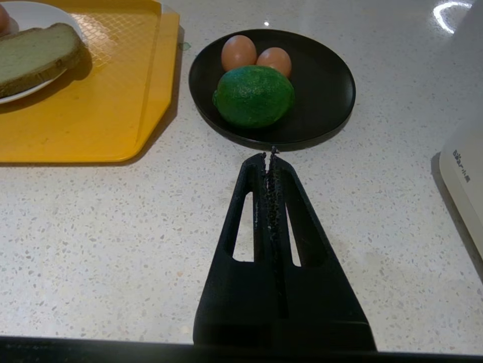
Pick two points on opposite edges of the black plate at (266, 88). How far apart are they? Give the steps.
Physical span ≈ 19.8 cm
Edge pixels: (189, 88), (355, 88)
Span in the image = 355 − 189 = 166 px
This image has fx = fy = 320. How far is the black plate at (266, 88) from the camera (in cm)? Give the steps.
Depth = focal length × physical span ÷ span in the image = 320 × 19.8 ÷ 166 = 38.2 cm
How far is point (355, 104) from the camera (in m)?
0.40
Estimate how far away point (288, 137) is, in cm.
35.6
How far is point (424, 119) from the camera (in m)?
0.40
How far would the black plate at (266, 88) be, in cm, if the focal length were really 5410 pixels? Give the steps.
Depth = focal length × physical span ÷ span in the image = 5410 × 19.8 ÷ 166 = 645.3 cm
